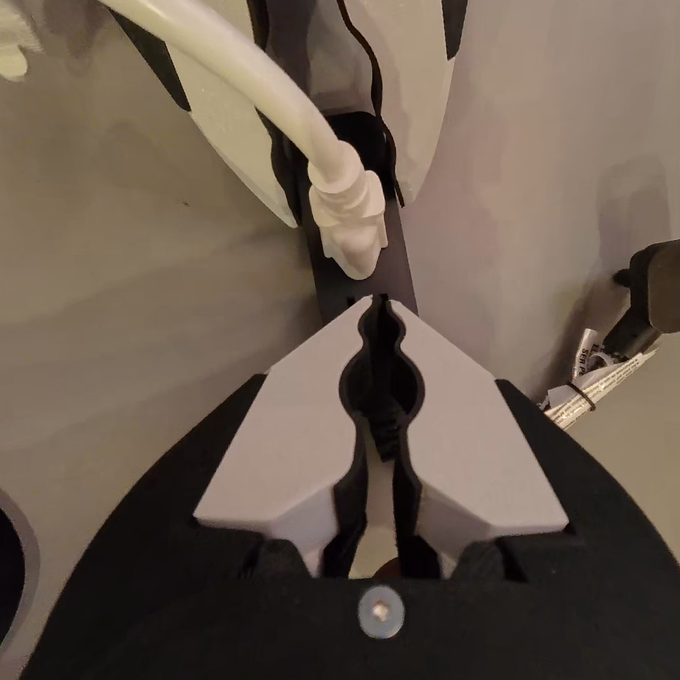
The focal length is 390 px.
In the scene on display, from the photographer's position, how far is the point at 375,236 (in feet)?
0.426

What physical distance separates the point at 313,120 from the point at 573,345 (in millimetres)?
152

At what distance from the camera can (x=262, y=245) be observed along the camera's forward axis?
0.595 ft

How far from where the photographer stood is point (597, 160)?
17.5 centimetres

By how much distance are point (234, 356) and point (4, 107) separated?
0.149 metres

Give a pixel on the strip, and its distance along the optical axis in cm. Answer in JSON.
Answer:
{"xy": [400, 260], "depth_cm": 15.6}

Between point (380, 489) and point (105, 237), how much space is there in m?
0.165

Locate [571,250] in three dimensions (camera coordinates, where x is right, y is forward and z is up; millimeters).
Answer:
(110, 173, 42)

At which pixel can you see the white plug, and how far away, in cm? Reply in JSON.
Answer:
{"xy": [352, 224], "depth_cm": 11.8}

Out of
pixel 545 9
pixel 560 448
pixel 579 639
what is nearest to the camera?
pixel 579 639

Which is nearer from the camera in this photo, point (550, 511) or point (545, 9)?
point (550, 511)

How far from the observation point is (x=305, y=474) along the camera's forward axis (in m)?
0.072

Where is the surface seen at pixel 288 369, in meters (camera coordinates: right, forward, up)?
(-0.012, 0.099, -0.007)

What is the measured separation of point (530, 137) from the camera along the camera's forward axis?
177 mm

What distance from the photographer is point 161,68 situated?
0.400ft

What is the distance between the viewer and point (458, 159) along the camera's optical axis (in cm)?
17.8

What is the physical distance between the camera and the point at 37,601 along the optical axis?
17.8cm

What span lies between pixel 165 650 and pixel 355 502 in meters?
0.036
